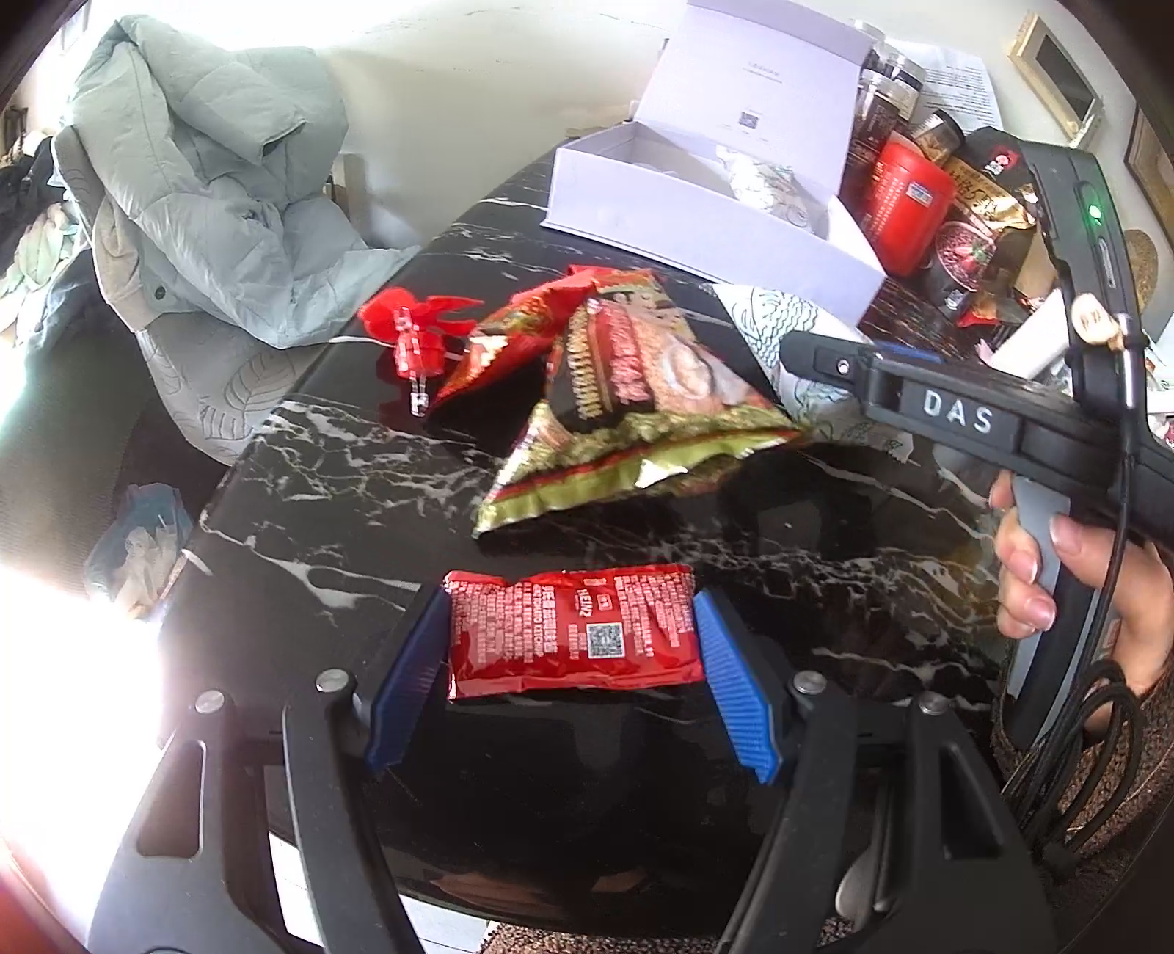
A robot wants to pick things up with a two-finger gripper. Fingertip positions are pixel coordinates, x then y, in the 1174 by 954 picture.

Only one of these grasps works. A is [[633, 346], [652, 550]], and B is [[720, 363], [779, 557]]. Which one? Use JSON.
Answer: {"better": "A", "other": "slips"}

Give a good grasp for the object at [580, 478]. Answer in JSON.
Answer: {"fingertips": [[497, 412], [761, 456]]}

